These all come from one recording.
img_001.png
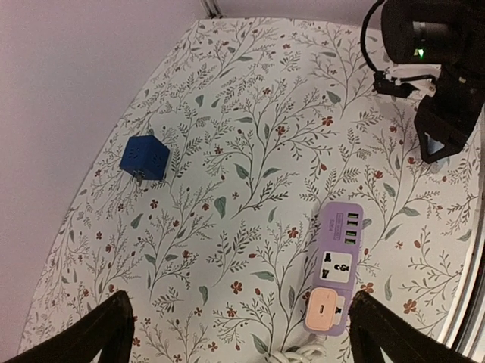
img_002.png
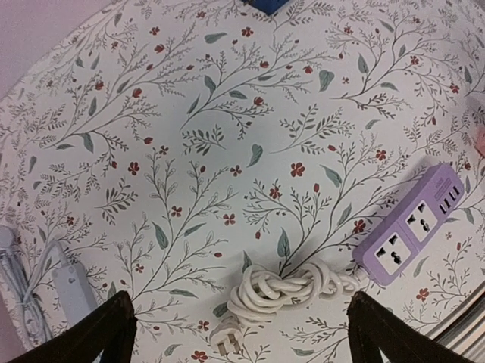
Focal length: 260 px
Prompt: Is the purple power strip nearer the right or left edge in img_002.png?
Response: right

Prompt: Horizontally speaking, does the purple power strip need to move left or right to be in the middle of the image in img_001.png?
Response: left

